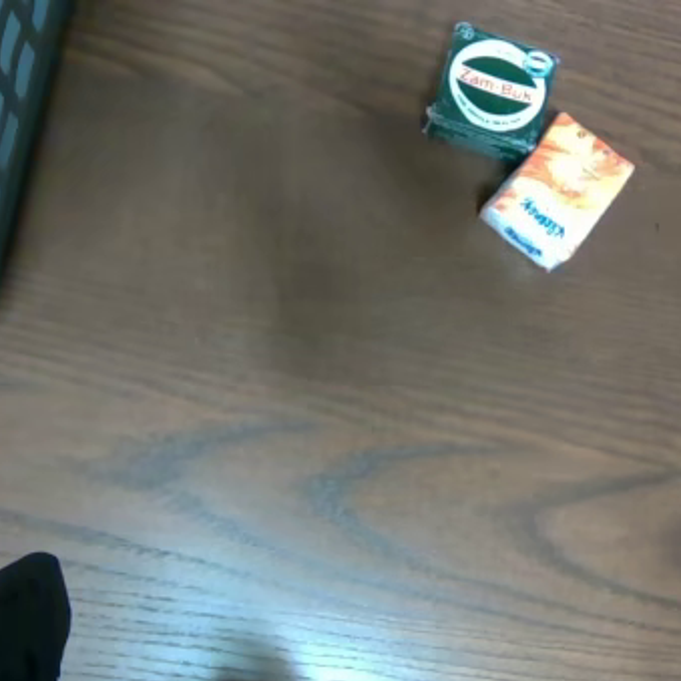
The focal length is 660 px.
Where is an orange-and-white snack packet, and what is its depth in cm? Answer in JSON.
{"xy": [543, 211], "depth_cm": 35.4}
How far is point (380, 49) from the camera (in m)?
0.389
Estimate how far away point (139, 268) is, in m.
0.356
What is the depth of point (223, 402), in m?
0.352
